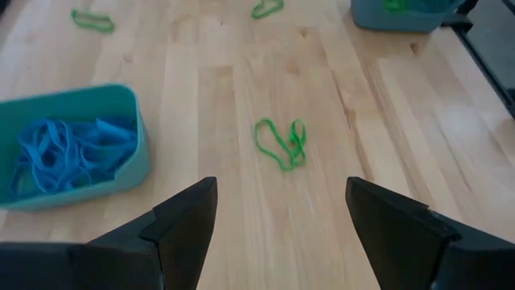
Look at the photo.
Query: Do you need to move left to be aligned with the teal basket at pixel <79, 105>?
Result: yes
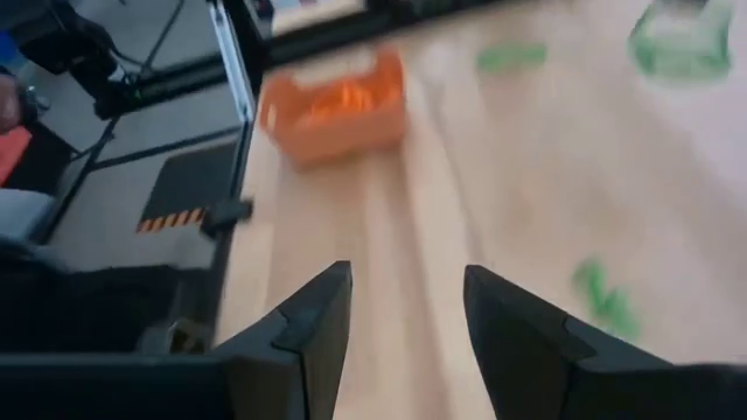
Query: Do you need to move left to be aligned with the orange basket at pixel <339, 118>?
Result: yes
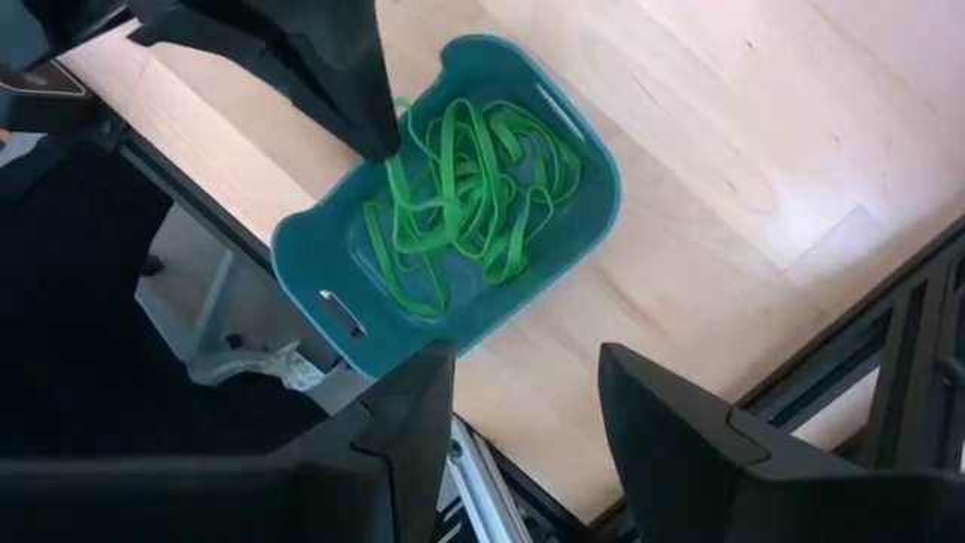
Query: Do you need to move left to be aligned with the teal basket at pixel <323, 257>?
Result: yes
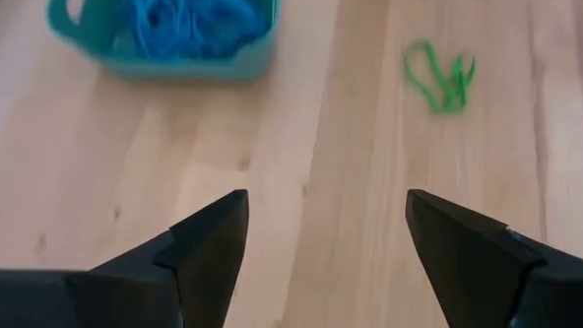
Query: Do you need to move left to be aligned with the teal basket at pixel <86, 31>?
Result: yes
